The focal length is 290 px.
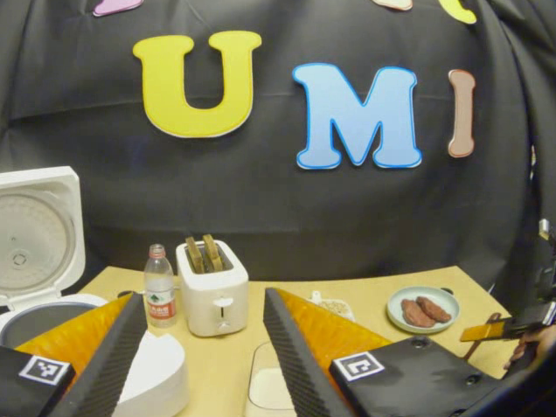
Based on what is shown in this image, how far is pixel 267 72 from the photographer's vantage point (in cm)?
65.5

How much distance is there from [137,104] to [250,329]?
2.389ft

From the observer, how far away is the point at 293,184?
75.5cm

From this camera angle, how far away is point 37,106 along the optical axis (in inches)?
22.73

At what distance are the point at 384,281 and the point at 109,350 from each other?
0.884 metres

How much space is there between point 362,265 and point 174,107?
2.520 ft

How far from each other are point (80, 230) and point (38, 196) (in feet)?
0.377

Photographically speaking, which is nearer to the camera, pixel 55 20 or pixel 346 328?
pixel 346 328

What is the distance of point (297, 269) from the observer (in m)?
0.839

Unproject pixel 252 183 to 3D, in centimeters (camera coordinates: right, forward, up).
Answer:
(-6.9, 74.4, 7.7)

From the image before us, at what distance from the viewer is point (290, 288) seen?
81.1 centimetres

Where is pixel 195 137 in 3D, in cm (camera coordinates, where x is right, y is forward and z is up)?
(-21.3, 68.6, 21.1)

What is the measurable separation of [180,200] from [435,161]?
77.9 centimetres

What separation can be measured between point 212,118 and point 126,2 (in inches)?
21.02

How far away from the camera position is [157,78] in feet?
2.018

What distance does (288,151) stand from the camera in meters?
0.728

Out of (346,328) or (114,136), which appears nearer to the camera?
(346,328)

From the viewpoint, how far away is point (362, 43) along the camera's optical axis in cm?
64.9

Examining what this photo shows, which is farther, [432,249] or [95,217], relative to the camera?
[432,249]

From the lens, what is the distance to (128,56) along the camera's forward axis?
584 mm

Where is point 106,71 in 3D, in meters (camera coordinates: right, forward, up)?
(-0.468, 0.587, 0.442)
